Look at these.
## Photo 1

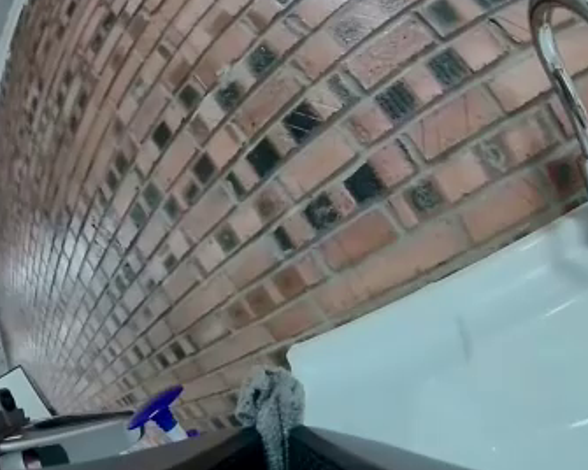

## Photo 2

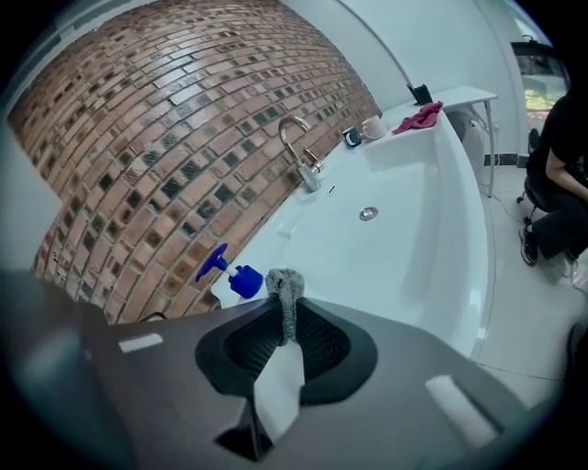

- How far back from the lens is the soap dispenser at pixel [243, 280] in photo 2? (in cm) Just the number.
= 12.2
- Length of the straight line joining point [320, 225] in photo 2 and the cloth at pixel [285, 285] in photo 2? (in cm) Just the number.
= 34.5
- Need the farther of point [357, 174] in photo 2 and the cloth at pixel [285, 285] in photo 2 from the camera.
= point [357, 174] in photo 2
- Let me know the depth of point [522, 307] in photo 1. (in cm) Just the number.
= 23.6
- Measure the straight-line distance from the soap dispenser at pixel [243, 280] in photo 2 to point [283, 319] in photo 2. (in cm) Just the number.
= 5.2
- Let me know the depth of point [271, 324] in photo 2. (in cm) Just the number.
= 8.6
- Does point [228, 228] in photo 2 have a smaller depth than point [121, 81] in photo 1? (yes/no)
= Yes.
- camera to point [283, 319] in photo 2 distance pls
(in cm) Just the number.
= 9.9
